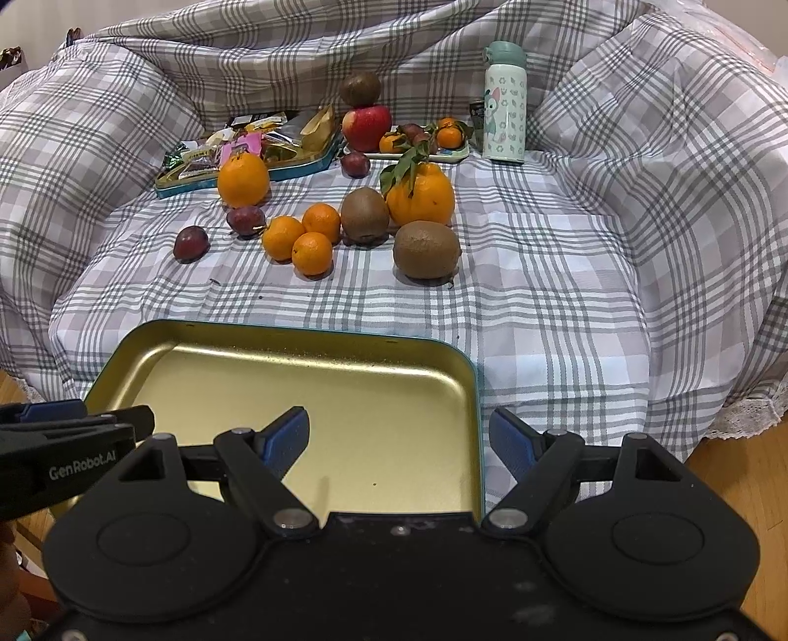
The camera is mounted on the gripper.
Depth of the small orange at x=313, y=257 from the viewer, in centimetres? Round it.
31 centimetres
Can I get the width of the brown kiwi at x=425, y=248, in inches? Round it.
2 inches
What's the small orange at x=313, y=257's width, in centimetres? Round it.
4 centimetres
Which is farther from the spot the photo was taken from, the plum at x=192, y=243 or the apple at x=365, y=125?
the apple
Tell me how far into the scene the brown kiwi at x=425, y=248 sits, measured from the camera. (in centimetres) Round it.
30 centimetres
